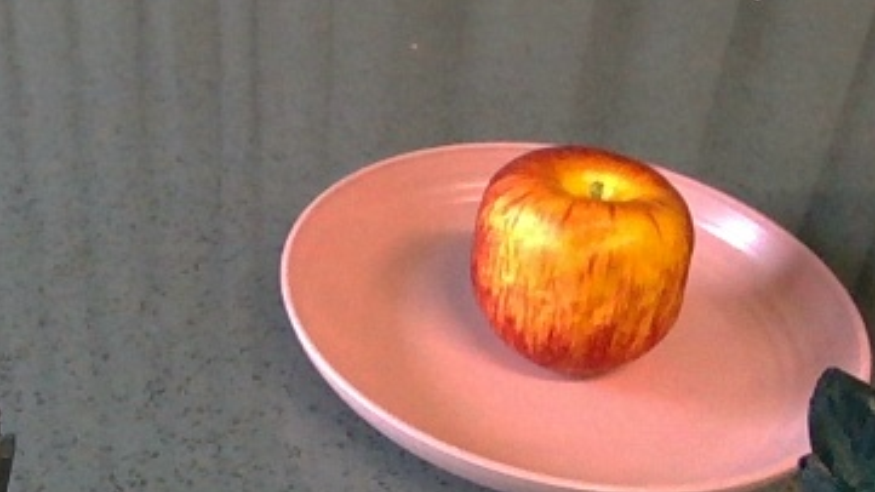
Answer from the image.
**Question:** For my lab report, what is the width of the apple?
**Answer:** Approximately 65 mm.

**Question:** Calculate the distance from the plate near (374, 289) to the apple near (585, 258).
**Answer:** Approximately 93 mm.

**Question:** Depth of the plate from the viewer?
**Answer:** Approximately 360 mm.

